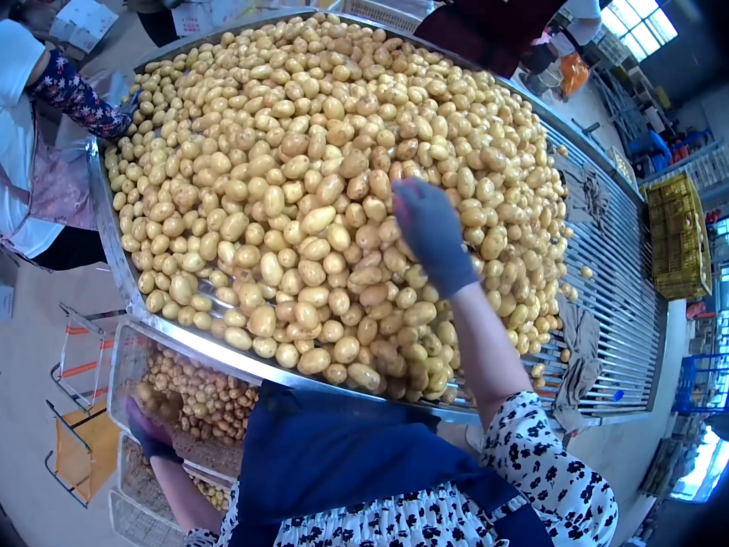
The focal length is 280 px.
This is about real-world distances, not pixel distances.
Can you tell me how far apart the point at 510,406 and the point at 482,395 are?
5.2cm

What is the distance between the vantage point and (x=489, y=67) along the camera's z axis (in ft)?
2.141

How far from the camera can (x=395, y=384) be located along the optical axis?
498mm

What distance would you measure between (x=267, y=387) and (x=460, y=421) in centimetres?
38.1

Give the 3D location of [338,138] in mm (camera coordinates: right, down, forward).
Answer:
(-44, -239, 456)

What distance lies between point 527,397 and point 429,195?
0.289m

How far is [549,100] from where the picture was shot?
84.23 inches

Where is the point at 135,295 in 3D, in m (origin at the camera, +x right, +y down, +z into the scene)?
(-0.438, 0.047, 0.405)

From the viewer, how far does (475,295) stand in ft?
1.048

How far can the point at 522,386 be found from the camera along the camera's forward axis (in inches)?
11.60

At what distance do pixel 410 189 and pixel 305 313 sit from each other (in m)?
0.244

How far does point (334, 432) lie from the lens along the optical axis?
0.277 m

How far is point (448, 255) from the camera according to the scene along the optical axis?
328 mm

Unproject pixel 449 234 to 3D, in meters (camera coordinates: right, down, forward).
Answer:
(0.104, -0.047, 0.333)

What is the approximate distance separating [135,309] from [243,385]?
0.536 m

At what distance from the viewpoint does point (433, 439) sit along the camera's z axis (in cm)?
26.8

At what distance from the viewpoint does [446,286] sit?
0.334 m
